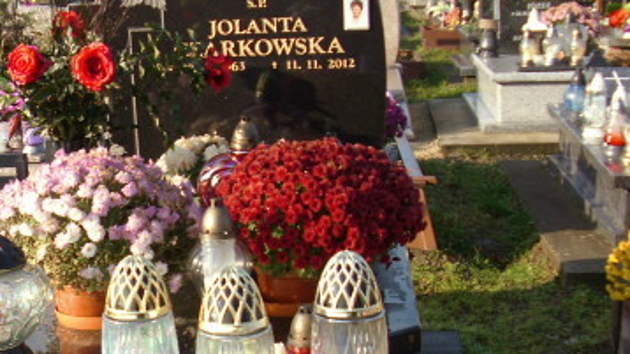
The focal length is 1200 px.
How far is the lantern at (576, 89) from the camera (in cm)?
743.3
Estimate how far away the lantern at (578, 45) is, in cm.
825.8
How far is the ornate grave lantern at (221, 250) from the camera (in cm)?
244.9
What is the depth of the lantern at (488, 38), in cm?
944.0
